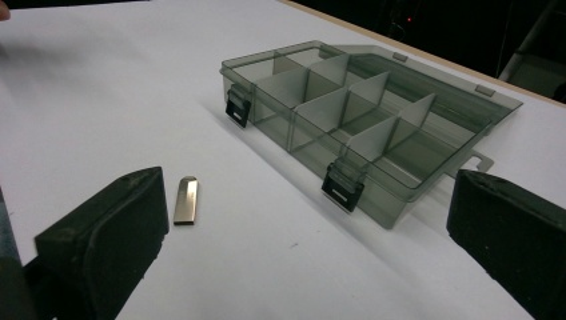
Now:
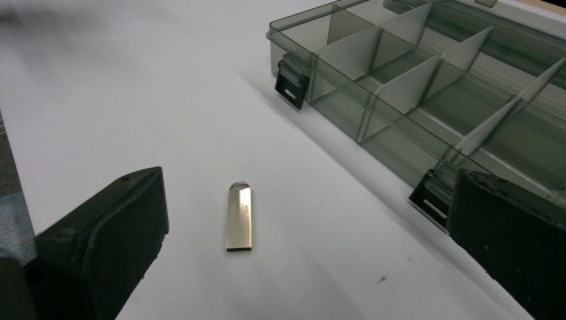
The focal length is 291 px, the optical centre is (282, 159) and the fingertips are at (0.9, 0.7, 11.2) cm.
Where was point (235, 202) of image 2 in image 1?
[183, 190]
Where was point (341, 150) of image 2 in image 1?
[274, 157]
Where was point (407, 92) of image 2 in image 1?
[325, 114]
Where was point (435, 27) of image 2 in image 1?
[354, 71]
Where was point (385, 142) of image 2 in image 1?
[309, 151]
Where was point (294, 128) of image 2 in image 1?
[238, 141]
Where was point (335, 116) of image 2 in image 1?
[272, 133]
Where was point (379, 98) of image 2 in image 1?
[298, 114]
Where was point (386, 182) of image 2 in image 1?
[307, 179]
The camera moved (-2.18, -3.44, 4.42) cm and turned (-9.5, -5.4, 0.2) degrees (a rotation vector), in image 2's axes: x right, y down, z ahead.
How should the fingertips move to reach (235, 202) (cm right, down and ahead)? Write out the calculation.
In image 1: (183, 190)
Lens distortion: small
Without the rotation = (183, 190) rotated by (9.5, 5.4, -0.2) degrees = (213, 142)
Parallax in y = 142 − 202 = -60 px
Pixels from centre = 142 − 159 = -17 px
Depth = (focal length × move down − pixels from centre × move ahead) / parallax = (291 × (-3.44) − (-17) × 4.42) / (-60) = (-1001.04 − (-75.14)) / (-60) = -925.9 / (-60) = 15.4 cm
Right of the camera = (x − centre x) × depth / focal length = (235 − 282) × 15.4 / 291 = -2.5 cm
Down from the camera = (y − centre y) × depth / focal length = (202 − 159) × 15.4 / 291 = 2.3 cm
From the fingertips = (right, down, depth) − fingertips = (-2.5, 2.3, 15.4) − (0.9, 0.7, 11.2) = (-3.4, 1.6, 4.2) cm
If I closed now, would that point be between the fingertips? no
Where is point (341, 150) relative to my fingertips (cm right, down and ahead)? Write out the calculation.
In image 1: (274, 157)
Lens distortion: small
Without the rotation = (274, 157) rotated by (9.5, 5.4, -0.2) degrees = (302, 108)
Parallax in y = 108 − 150 = -42 px
Pixels from centre = 108 − 159 = -51 px
Depth = (focal length × move down − pixels from centre × move ahead) / parallax = (291 × (-3.44) − (-51) × 4.42) / (-42) = (-1001.04 − (-225.42)) / (-42) = -775.62 / (-42) = 18.5 cm
Right of the camera = (x − centre x) × depth / focal length = (341 − 282) × 18.5 / 291 = 3.8 cm
Down from the camera = (y − centre y) × depth / focal length = (150 − 159) × 18.5 / 291 = -0.6 cm
From the fingertips = (right, down, depth) − fingertips = (3.8, -0.6, 18.5) − (0.9, 0.7, 11.2) = (2.9, -1.3, 7.3) cm
If I closed now, would that point be between the fingertips? no
